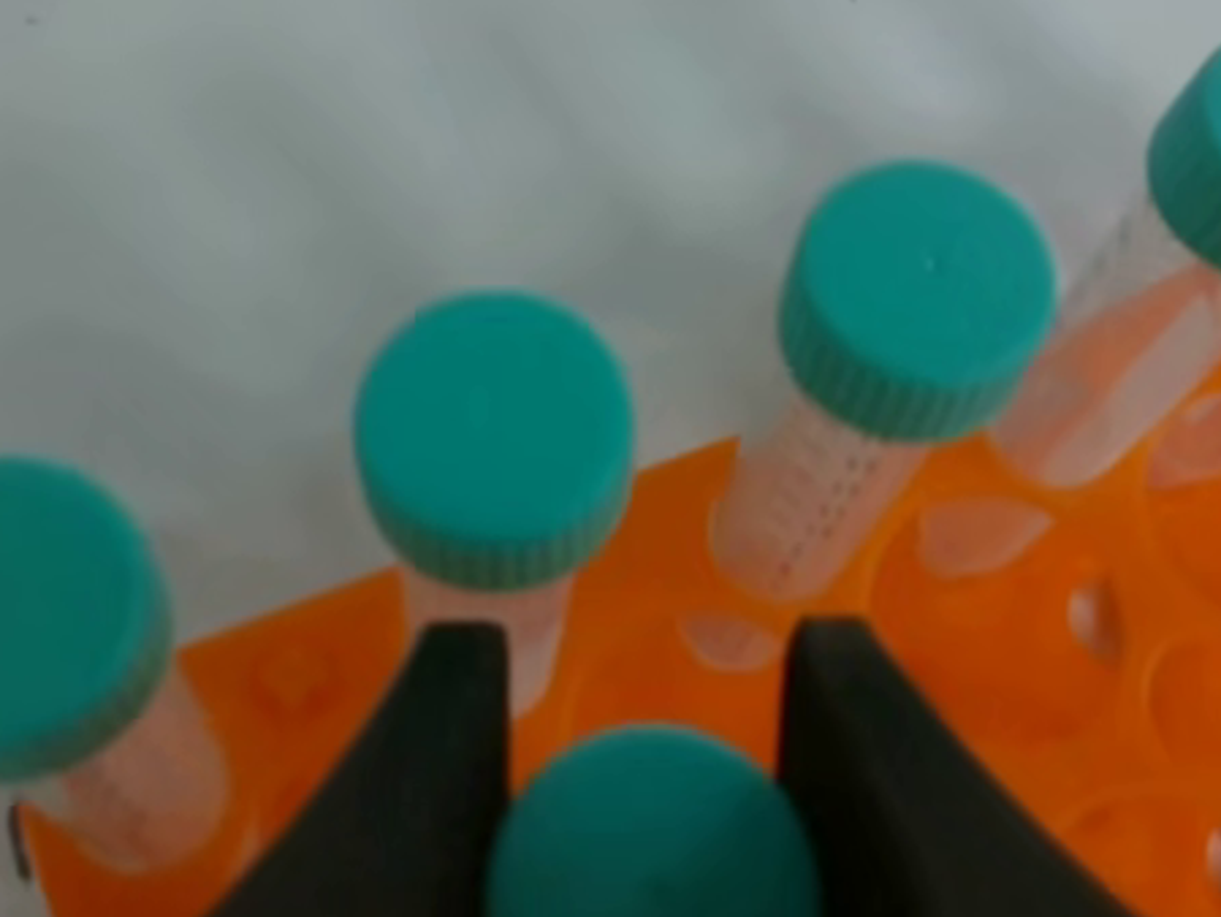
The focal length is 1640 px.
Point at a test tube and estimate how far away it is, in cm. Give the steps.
Position in the image: (652, 858)
Edge pixels: (495, 853), (809, 853)
Apparent span = 809 - 495 = 314 px
Real span ≈ 2.0 cm
Distance from the camera = focal length · real span / apparent span = 1640 · 2.0 / 314 = 10.4 cm
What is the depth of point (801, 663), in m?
0.11
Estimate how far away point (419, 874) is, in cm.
8.8
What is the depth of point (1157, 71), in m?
0.31
